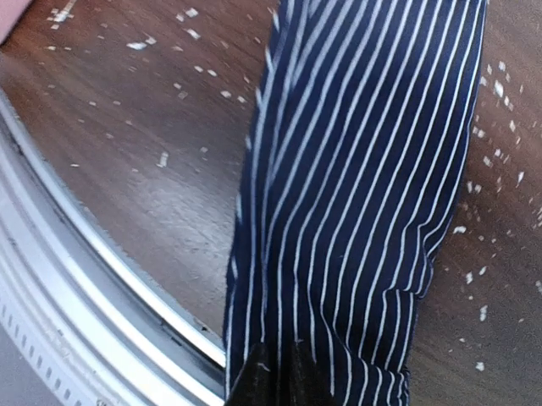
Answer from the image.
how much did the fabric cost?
i can't tell its price from the photo.
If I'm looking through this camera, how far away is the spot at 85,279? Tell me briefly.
141 millimetres, roughly.
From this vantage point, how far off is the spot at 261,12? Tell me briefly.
Maybe 126 millimetres.
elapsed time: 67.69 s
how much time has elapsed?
67.69 s
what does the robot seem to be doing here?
it seems to be handling a piece of fabric lying on a surface.
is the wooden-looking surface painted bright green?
no, it's brown
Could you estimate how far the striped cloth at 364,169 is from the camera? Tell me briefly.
Approximately 117 millimetres.
